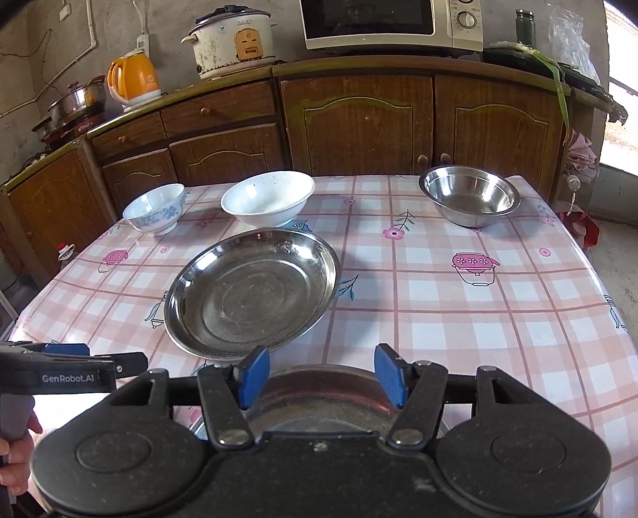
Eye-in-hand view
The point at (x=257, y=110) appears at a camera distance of 67.5 centimetres.
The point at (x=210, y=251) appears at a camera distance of 39.0 centimetres.
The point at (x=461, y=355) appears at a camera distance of 25.4 centimetres.
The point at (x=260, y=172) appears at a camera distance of 79.7 centimetres.
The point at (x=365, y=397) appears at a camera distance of 22.0 centimetres.
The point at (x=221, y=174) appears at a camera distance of 81.4 centimetres.
